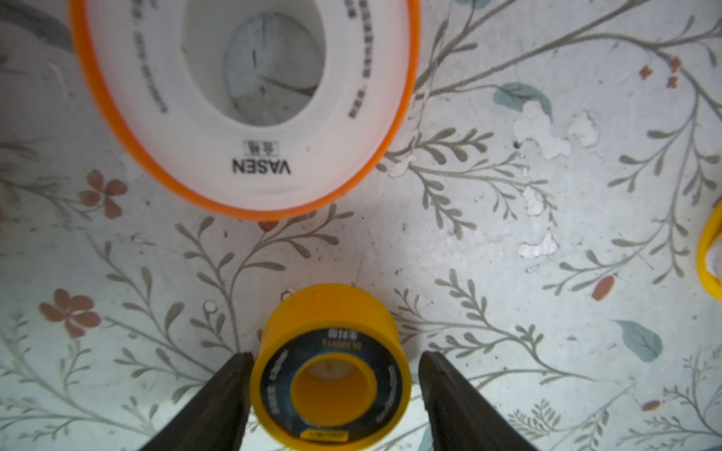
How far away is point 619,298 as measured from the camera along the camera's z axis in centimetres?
10.0

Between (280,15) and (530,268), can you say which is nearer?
(280,15)

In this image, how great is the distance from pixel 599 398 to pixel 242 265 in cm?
16.1

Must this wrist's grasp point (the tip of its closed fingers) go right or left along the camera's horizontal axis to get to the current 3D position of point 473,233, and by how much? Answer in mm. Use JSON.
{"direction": "right", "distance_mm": 47}

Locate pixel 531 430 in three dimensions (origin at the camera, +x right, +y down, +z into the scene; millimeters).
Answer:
(85, 88, 114)

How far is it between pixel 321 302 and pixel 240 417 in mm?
44

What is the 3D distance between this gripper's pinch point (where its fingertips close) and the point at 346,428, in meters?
0.018

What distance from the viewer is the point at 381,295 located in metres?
0.094

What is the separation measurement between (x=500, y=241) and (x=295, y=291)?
3.03 inches

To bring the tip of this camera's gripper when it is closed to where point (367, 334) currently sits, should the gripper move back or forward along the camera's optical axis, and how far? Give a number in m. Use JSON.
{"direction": "back", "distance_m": 0.018}

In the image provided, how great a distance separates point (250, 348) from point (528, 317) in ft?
0.358

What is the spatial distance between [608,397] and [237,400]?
0.508ft

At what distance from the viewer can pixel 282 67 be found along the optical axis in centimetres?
7.7

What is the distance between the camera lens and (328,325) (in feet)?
0.250

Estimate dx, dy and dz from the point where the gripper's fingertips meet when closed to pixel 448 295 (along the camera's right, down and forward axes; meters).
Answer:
(0.039, -0.025, 0.001)

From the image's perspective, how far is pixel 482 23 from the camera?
7.7cm

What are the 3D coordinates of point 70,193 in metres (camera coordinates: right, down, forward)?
(-0.089, -0.009, 0.082)

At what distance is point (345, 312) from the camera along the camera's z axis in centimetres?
7.9

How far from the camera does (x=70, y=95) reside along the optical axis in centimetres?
7.5

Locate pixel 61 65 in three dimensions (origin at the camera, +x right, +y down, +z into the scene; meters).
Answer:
(-0.083, -0.043, 0.074)

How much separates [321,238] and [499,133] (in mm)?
69

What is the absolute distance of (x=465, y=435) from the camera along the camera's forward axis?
2.56 inches

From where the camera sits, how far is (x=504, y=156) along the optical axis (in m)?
0.086
